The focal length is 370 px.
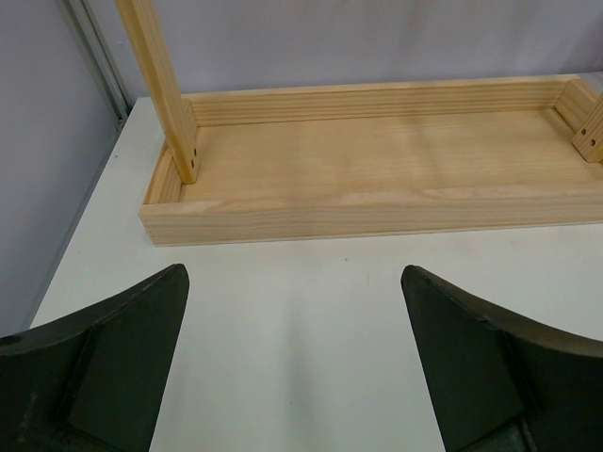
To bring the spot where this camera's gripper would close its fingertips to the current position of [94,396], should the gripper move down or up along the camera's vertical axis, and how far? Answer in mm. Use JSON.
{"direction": "down", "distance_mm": 18}

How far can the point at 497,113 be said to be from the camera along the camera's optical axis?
0.542 meters

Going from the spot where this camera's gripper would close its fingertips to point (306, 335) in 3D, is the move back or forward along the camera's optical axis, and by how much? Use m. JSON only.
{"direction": "forward", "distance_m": 0.183}

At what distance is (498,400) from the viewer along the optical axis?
81 millimetres

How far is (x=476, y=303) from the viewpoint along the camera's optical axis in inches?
4.05

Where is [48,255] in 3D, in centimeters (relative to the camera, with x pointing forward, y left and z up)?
(44.3, 31.1, -3.2)

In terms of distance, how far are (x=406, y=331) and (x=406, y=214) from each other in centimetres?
12.1

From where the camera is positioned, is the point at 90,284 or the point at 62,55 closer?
the point at 90,284

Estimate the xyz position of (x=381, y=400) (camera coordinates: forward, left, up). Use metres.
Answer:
(0.292, -0.063, -0.137)

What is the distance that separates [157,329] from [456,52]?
0.646m

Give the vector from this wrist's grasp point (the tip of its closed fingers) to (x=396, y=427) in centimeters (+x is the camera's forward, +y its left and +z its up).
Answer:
(12.9, -7.3, -13.2)

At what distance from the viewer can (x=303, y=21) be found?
1.786 feet

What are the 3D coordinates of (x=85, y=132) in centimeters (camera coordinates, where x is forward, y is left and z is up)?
(52.5, 31.4, 14.0)

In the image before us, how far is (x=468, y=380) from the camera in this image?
0.095 meters

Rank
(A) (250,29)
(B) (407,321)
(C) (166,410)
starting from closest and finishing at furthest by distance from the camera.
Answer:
(C) (166,410)
(B) (407,321)
(A) (250,29)

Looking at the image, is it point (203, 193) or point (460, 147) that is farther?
point (460, 147)

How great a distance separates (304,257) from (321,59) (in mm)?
366

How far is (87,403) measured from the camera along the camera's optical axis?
7.9 centimetres

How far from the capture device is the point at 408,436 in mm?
273

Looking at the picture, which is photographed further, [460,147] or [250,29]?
[250,29]

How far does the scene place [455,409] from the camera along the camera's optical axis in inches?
4.08

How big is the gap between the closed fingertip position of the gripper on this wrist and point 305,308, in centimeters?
20.9

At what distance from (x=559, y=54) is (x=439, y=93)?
0.264 m

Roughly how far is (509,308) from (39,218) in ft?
1.712

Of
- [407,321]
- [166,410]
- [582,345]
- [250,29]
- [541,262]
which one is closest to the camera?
[582,345]

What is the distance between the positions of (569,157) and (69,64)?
0.677 metres

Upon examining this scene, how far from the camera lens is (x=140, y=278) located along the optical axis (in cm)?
38.1
